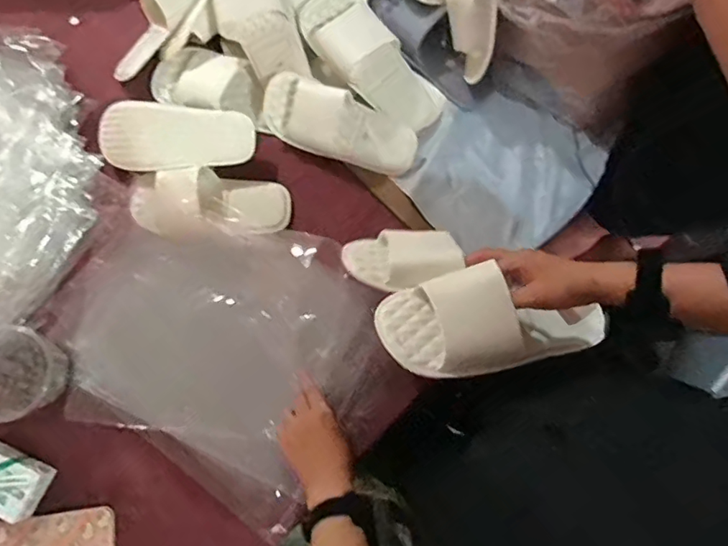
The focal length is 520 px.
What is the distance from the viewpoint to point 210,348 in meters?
0.76

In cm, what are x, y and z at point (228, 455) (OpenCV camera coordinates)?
(-17.5, 23.6, 68.0)

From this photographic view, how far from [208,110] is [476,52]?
0.38 metres

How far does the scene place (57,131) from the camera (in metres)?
0.76

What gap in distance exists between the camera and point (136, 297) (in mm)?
723

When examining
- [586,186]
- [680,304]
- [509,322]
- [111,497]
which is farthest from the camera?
[586,186]

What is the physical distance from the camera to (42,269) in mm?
698

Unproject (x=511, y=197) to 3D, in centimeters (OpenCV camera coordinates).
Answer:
(21.6, -11.0, 77.1)

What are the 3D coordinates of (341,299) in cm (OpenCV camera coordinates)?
(-3.1, 3.6, 72.3)

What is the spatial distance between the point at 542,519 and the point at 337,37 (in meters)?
0.69

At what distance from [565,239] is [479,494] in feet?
1.61

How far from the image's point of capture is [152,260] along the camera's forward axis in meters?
0.75

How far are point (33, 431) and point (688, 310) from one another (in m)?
0.77

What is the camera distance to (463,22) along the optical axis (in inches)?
28.29

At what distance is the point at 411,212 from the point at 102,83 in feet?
1.64

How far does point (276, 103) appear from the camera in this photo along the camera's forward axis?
75.4cm

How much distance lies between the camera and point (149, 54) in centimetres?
79.9

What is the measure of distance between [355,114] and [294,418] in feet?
1.41

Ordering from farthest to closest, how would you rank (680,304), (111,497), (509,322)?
(111,497) → (509,322) → (680,304)

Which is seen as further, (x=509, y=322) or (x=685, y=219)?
(x=685, y=219)

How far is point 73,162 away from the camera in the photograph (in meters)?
0.75

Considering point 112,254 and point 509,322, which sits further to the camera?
point 112,254

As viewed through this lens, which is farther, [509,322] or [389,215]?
[389,215]
